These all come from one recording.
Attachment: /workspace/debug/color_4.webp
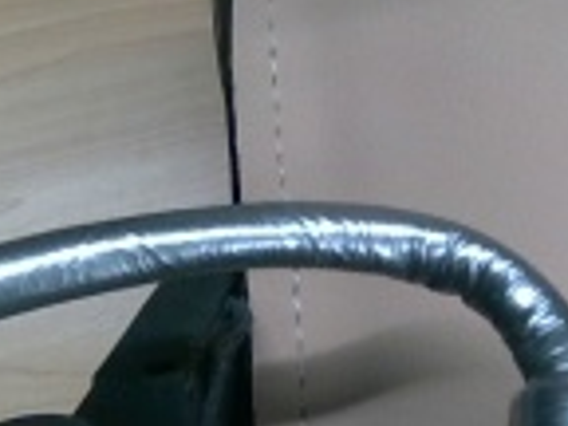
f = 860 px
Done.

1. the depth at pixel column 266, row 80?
0.090 m
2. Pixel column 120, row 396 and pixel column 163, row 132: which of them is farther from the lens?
Pixel column 163, row 132
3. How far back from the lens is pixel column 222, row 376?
0.081 m
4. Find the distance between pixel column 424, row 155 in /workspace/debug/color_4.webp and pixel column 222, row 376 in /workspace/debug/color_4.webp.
0.029 m
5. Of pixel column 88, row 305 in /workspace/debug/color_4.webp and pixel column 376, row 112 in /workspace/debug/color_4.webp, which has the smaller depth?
Pixel column 376, row 112 in /workspace/debug/color_4.webp
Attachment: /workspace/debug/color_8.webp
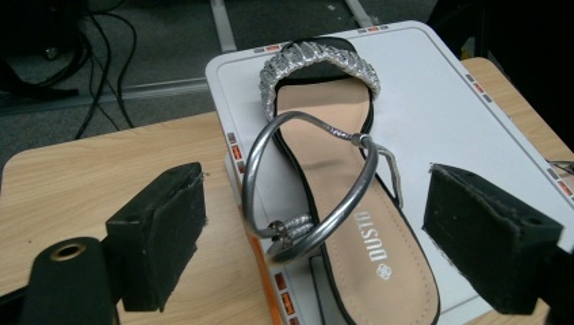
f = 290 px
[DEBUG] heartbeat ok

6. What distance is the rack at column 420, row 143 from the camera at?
0.244 m
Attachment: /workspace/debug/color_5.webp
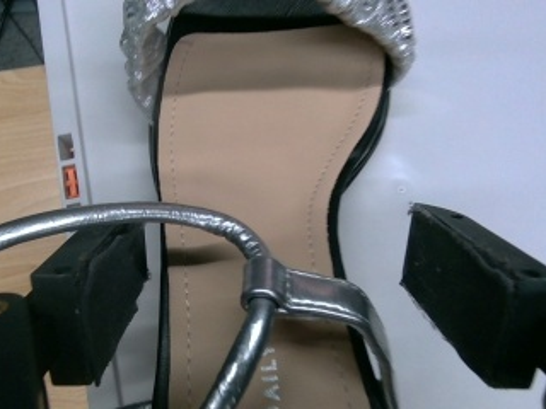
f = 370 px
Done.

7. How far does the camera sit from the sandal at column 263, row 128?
0.125 m
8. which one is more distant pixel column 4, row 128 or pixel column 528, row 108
Pixel column 4, row 128
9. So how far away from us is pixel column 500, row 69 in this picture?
0.161 m
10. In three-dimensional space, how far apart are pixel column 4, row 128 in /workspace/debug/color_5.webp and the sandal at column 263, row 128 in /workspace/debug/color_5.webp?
0.284 m
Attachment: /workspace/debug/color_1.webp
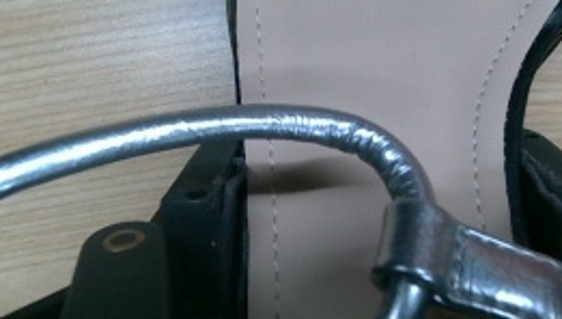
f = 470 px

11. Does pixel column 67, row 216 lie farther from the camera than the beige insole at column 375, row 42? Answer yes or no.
Yes
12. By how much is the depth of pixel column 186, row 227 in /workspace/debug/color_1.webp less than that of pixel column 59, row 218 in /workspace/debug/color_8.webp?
0.274 m
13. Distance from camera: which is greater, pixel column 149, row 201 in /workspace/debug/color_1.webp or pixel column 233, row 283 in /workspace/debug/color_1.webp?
Pixel column 149, row 201 in /workspace/debug/color_1.webp
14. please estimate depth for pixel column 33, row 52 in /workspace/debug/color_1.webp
0.125 m
